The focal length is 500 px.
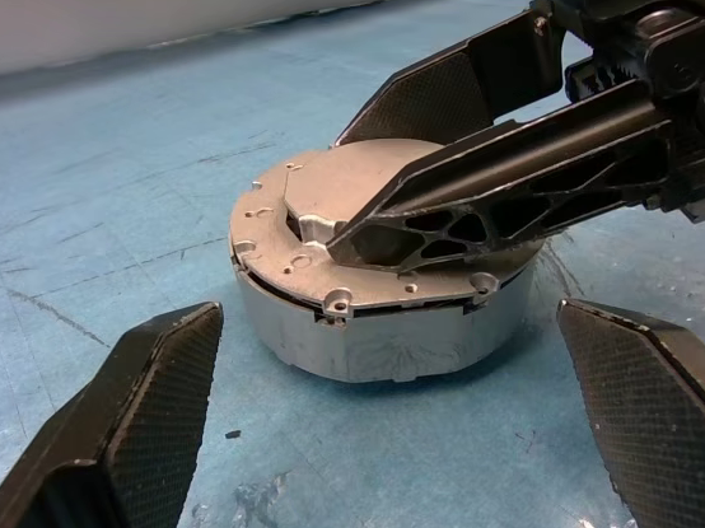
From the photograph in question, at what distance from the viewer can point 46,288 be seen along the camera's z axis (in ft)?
0.645

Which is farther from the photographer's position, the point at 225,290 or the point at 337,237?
the point at 225,290

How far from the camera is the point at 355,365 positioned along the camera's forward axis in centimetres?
13.1

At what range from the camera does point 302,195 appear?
14.6 cm

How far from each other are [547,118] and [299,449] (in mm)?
98

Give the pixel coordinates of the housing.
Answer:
(388,336)

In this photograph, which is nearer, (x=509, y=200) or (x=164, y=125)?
(x=509, y=200)

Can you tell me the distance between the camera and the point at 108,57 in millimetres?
511

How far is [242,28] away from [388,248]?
547 mm

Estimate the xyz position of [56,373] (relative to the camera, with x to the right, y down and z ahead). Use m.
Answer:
(-0.095, 0.035, 0.157)

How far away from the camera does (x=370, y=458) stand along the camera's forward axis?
125 mm

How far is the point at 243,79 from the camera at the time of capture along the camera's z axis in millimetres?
420

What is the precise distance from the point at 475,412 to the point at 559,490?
1.08 inches

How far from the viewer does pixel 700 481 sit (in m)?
0.063

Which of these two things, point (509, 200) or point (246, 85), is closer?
point (509, 200)

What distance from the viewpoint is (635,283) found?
0.171 m

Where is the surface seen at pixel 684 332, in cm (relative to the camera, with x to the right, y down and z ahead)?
(5.1, 1.1, 7.5)

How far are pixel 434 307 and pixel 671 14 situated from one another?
0.254 feet
